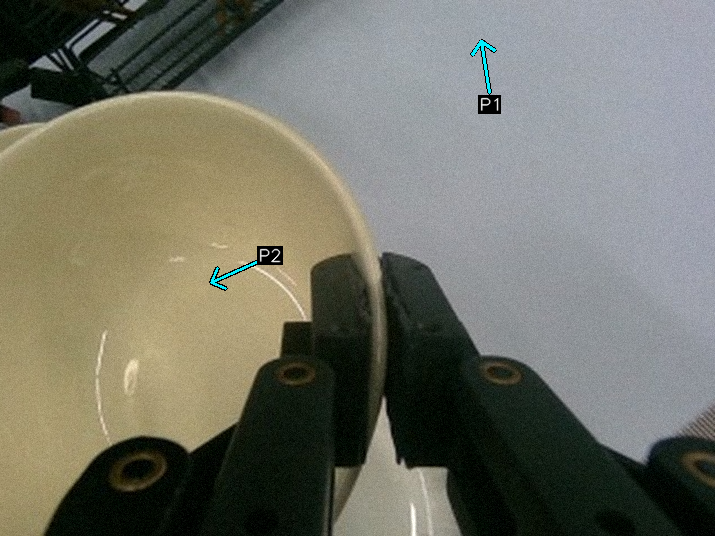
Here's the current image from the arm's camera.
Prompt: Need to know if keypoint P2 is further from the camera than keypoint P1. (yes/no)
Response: No.

